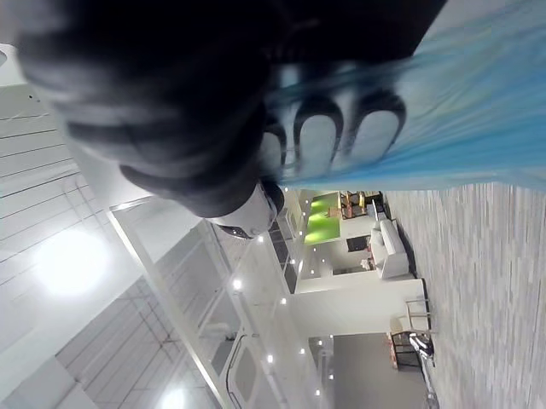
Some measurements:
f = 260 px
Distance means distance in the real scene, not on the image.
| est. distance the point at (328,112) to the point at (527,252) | 201 centimeters |
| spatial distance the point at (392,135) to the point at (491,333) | 291 centimeters |
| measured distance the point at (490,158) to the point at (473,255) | 263 centimeters |
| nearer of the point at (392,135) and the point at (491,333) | the point at (392,135) |
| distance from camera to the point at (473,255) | 213 centimeters |
